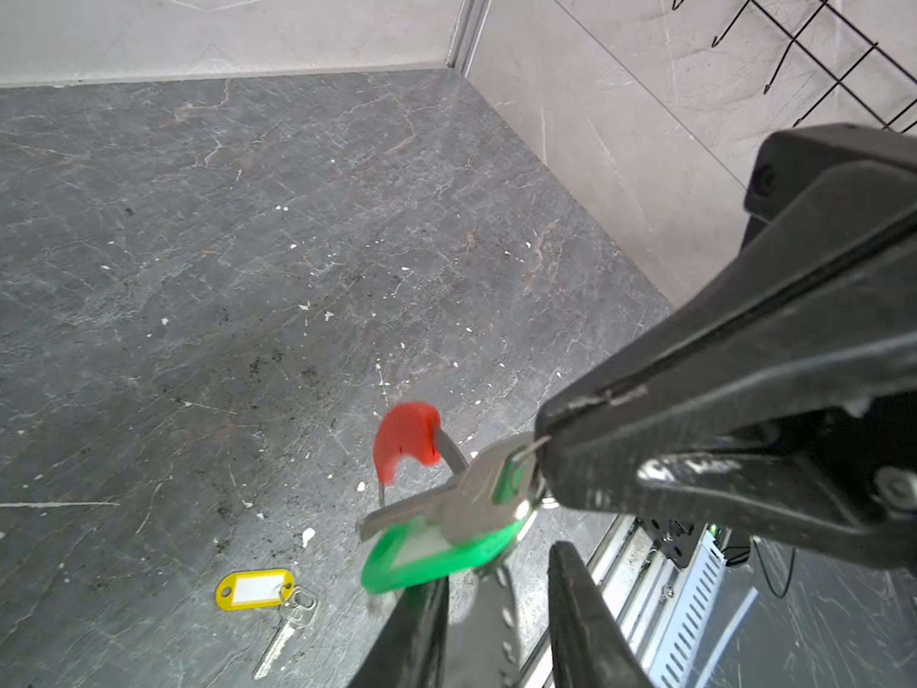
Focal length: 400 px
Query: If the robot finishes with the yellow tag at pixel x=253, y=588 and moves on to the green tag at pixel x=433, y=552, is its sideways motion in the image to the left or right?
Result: right
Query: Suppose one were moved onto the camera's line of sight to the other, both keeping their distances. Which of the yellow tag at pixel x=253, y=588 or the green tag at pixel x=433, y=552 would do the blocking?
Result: the green tag
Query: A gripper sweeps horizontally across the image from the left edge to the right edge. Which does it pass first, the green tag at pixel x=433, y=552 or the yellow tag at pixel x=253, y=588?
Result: the yellow tag
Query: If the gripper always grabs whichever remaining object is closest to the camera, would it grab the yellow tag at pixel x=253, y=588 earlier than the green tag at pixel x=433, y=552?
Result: no
